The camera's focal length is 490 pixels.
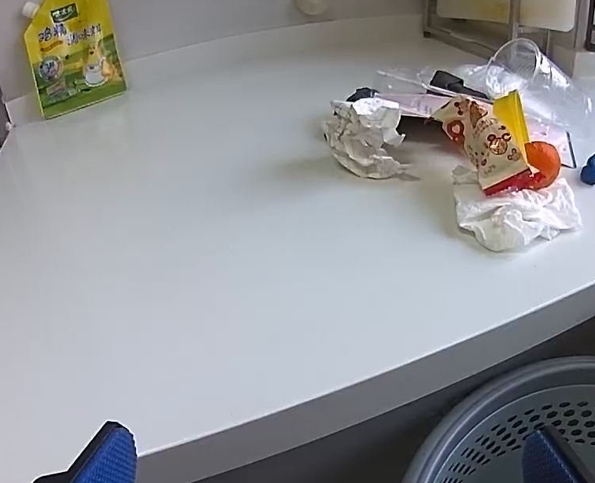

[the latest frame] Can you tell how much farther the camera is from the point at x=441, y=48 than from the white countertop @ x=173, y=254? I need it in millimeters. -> About 381 millimetres
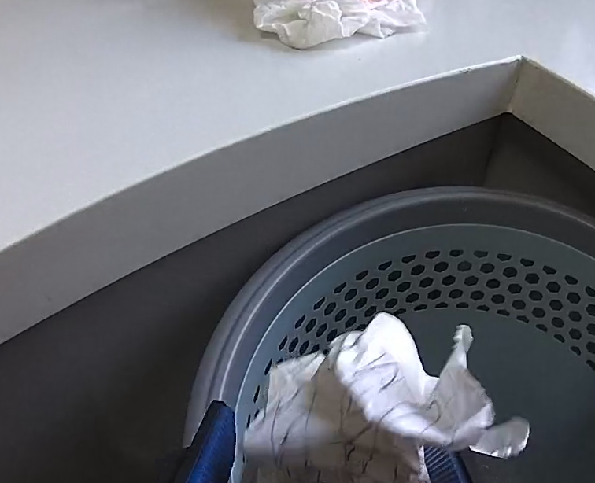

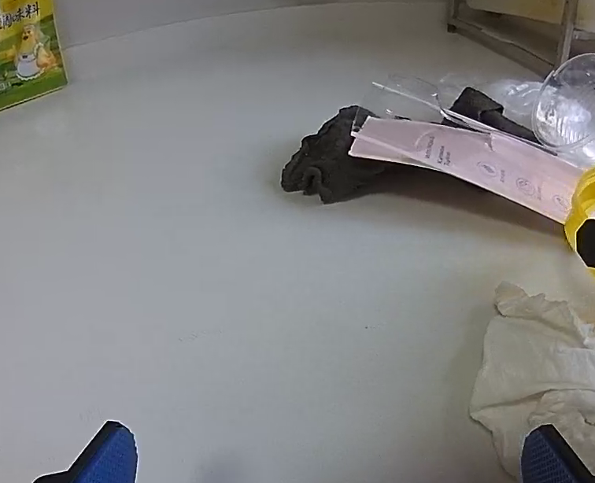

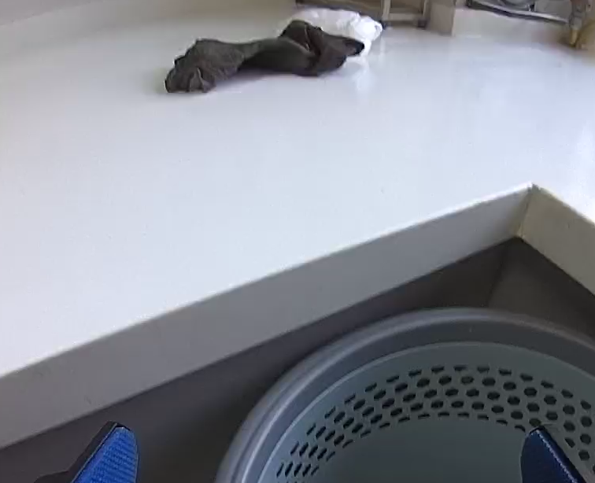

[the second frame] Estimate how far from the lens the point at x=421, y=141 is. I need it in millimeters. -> About 223 millimetres
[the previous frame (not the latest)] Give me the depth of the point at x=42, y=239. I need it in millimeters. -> About 254 millimetres
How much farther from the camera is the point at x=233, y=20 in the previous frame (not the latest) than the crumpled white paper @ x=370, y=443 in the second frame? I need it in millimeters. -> 400 millimetres
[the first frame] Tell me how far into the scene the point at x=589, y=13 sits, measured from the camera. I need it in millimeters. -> About 524 millimetres
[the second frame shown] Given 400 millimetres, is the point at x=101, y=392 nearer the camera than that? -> Yes
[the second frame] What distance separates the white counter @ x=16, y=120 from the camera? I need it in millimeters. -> About 182 millimetres
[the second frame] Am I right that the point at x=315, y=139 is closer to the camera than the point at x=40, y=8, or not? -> Yes
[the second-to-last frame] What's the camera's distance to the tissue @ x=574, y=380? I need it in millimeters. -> About 142 millimetres
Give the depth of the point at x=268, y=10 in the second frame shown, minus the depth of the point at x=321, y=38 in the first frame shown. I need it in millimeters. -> -482 millimetres
